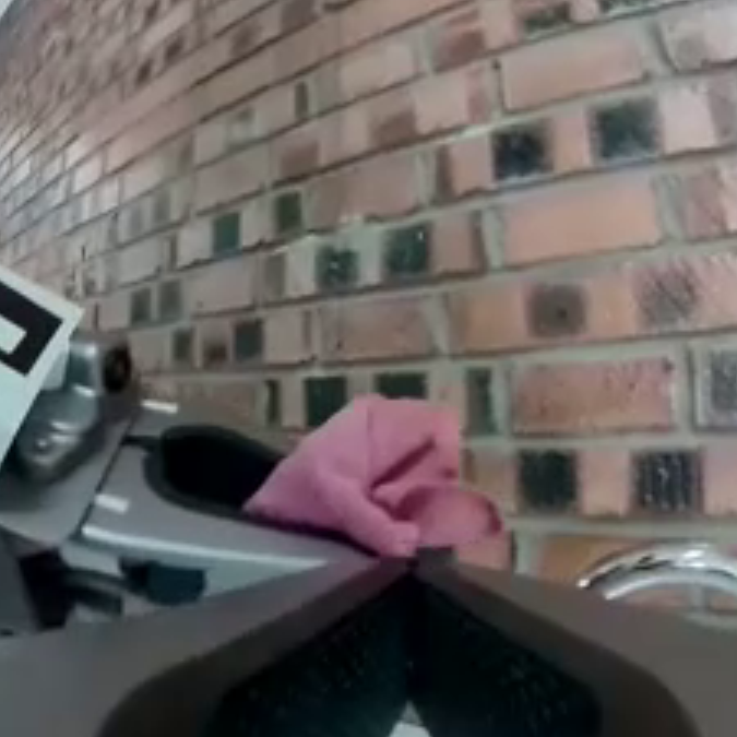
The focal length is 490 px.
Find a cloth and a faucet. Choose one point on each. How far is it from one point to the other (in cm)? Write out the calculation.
Cloth: pixel (381, 476), depth ≈ 17.0 cm
Faucet: pixel (696, 558), depth ≈ 21.0 cm
Difference in the image plane ≈ 16.2 cm
Depth difference = 21.0 - 17.0 = 4.0 cm
Straight-line distance = √(difference in the image plane² + depth difference²) = √(16.2² + 4.0²) = 16.7 cm
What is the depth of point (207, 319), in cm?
52.0
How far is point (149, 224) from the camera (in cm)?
59.7
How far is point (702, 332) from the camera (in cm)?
28.9
